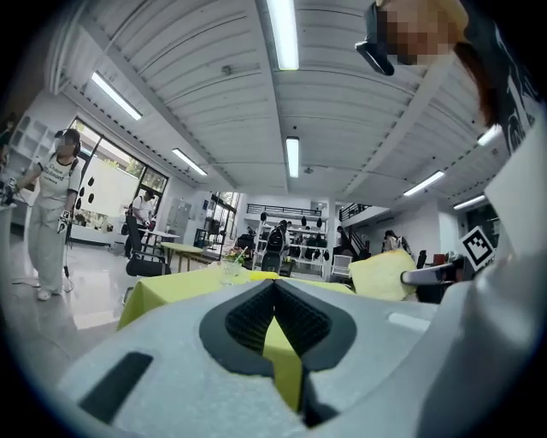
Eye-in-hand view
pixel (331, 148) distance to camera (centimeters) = 222.5
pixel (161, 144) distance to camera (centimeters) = 245.5
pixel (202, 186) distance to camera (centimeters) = 447.9
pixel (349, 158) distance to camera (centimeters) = 235.1
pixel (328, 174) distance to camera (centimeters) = 312.7
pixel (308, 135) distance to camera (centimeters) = 204.0
